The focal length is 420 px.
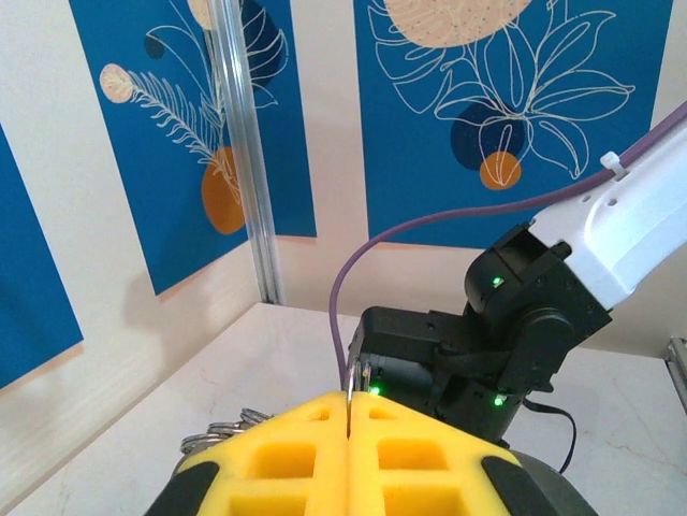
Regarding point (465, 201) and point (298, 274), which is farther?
point (298, 274)

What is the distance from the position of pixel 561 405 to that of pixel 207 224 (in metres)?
0.617

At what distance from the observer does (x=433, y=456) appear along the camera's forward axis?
0.070m

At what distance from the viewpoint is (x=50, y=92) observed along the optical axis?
49.5 centimetres

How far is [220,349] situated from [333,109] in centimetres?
45.9

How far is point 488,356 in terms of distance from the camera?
0.263 metres

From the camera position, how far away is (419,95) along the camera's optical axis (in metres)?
0.664

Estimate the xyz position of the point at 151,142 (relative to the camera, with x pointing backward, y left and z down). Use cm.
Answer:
(-63.1, 28.9, -17.2)

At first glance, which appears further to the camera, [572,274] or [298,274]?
[298,274]

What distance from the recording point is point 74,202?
0.529 meters

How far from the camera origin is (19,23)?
460 millimetres

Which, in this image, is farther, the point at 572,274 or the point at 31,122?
the point at 31,122

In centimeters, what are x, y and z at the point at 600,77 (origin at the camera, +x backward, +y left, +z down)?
(-56.2, -34.5, -24.1)

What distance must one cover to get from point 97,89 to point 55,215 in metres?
0.173

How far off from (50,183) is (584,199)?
0.560 m

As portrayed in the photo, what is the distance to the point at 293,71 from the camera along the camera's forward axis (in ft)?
2.399

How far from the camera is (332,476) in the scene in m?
0.060

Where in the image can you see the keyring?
(221,434)
